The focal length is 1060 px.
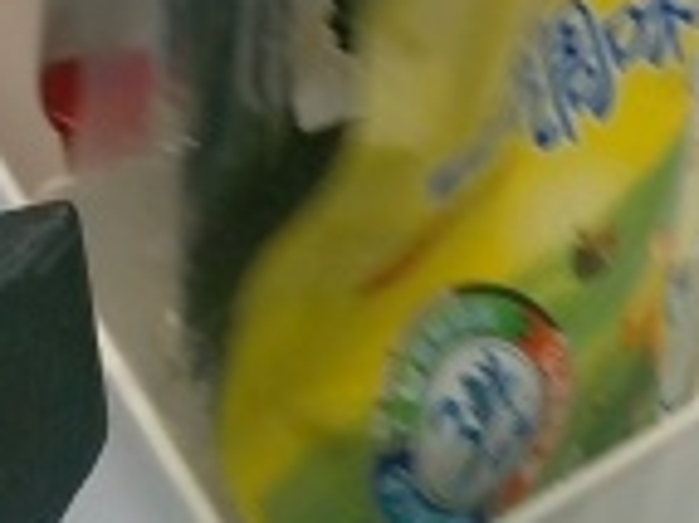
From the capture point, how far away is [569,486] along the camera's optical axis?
0.519ft

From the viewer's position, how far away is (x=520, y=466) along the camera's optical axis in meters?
0.168

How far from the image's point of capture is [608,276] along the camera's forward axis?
16.3 cm

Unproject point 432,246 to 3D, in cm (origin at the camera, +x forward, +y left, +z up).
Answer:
(15.2, -1.2, 0.2)

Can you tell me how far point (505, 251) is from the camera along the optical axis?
15.4cm

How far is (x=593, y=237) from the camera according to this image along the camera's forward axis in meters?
0.159

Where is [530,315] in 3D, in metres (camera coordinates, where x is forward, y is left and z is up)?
(0.159, -0.028, -0.008)

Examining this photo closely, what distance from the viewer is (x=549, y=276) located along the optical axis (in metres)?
0.158

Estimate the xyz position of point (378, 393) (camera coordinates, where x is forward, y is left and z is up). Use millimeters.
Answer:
(158, -5, -20)

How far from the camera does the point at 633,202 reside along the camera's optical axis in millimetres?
160

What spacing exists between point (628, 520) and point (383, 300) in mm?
59

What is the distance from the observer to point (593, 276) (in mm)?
162

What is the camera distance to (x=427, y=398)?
159 millimetres
